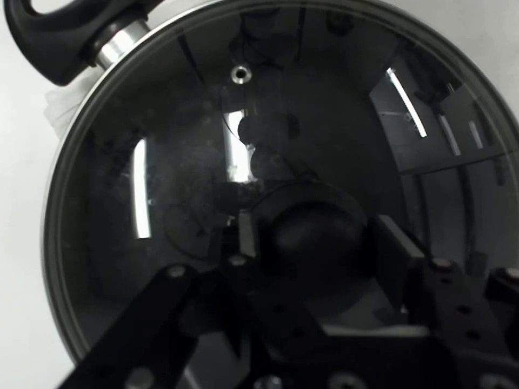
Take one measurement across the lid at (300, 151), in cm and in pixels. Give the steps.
Physical span ≈ 23.1 cm
Edges: (49, 198), (509, 113)
Apparent span = √((509 - 49)² + (198 - 113)²) = 468 px
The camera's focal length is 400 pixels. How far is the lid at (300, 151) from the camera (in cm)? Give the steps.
Depth = focal length · physical span / apparent span = 400 · 23.1 / 468 = 19.7 cm
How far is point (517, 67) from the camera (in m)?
0.299
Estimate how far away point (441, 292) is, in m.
0.105
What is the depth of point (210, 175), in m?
0.204
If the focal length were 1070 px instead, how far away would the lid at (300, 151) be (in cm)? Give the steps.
Depth = focal length · physical span / apparent span = 1070 · 23.1 / 468 = 52.8 cm
